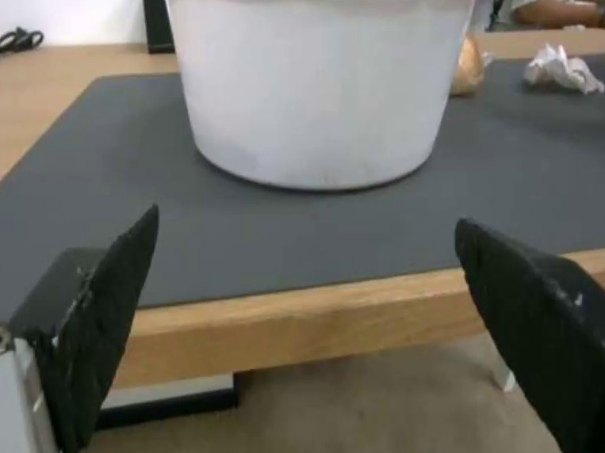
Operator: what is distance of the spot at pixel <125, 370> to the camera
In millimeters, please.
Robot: About 177 millimeters.
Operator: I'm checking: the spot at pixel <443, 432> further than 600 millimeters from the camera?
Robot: yep
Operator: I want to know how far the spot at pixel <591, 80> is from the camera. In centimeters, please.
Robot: I'd say 43.8 centimeters.
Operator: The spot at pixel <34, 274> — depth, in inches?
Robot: 7.2 inches or so.
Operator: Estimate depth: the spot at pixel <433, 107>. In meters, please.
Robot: Estimated at 0.257 meters.
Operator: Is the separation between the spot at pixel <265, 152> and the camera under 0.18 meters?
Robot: nope
